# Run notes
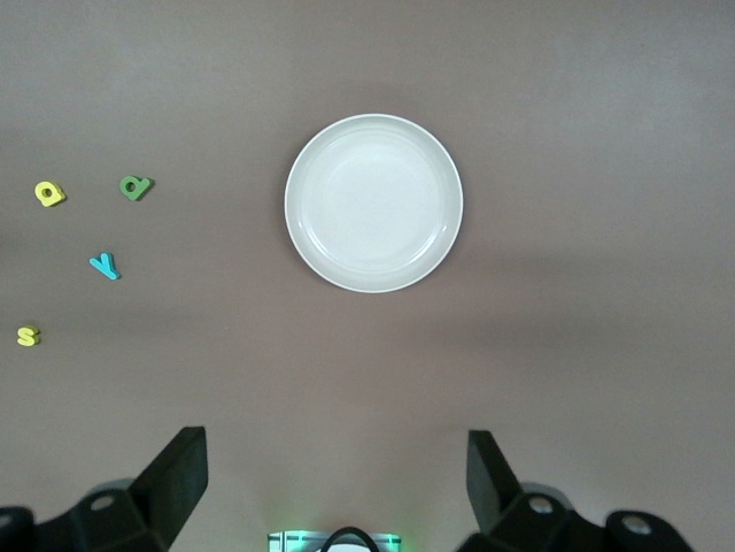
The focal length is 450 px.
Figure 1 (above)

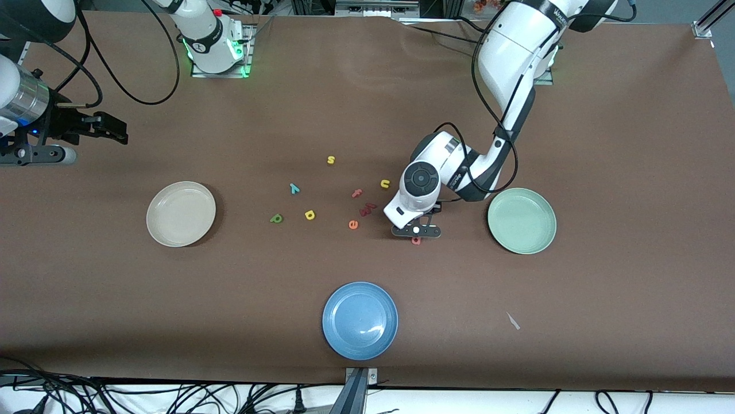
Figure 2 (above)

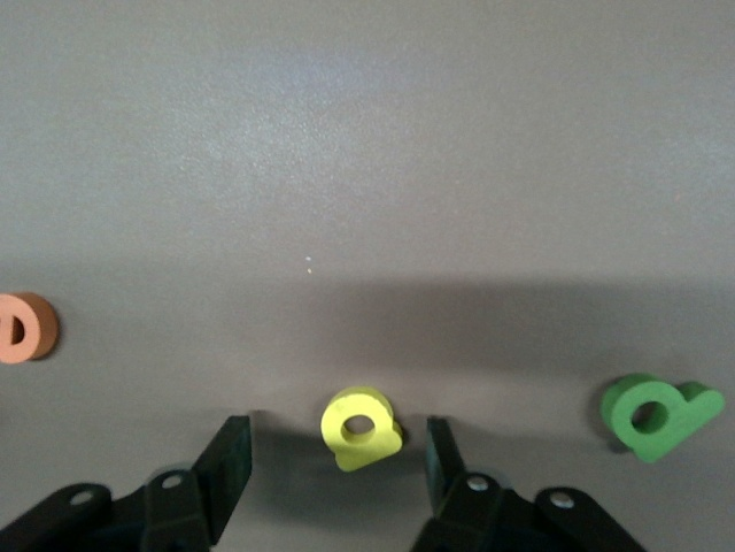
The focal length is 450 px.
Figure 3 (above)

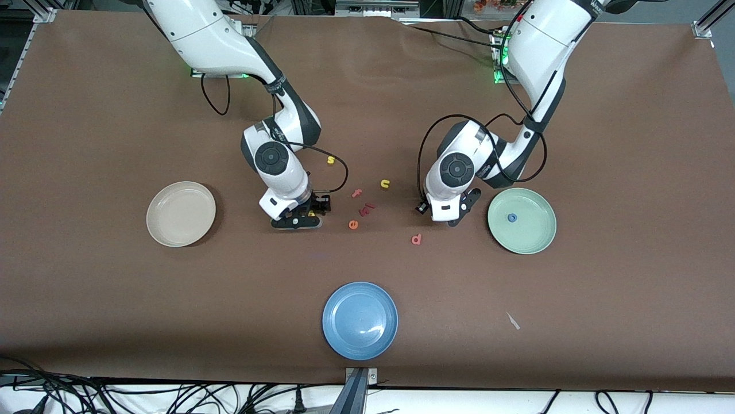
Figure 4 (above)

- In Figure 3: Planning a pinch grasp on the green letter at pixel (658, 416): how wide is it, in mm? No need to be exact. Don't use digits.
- Thirty millimetres.
